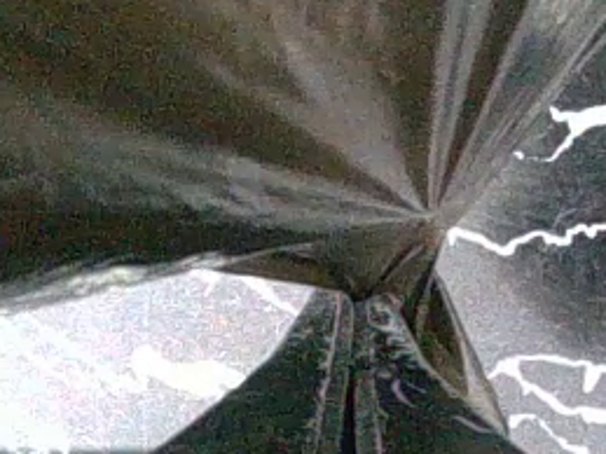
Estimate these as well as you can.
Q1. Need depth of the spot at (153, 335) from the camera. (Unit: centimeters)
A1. 23.2 centimeters

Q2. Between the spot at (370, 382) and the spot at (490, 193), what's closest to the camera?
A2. the spot at (370, 382)

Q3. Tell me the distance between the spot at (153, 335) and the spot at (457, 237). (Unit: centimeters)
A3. 9.6 centimeters

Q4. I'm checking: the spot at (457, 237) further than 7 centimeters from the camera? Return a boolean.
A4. true

